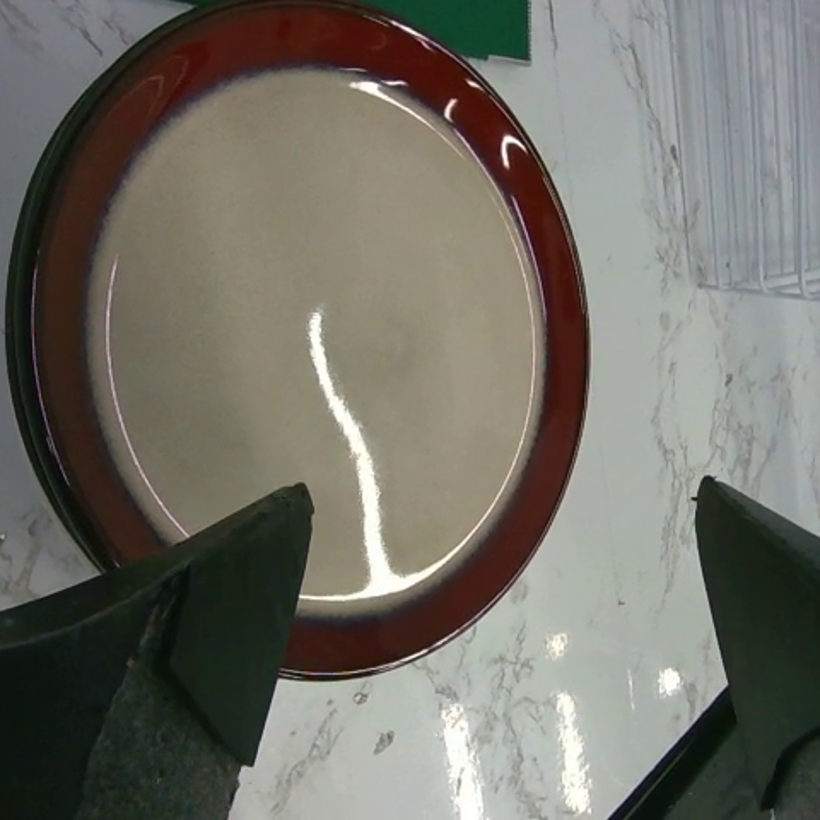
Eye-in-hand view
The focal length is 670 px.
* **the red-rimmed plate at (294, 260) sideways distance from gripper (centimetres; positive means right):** -6.2
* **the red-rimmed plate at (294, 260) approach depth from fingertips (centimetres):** 8.3
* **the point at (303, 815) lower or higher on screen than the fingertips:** lower
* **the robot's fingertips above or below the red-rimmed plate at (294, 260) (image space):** below
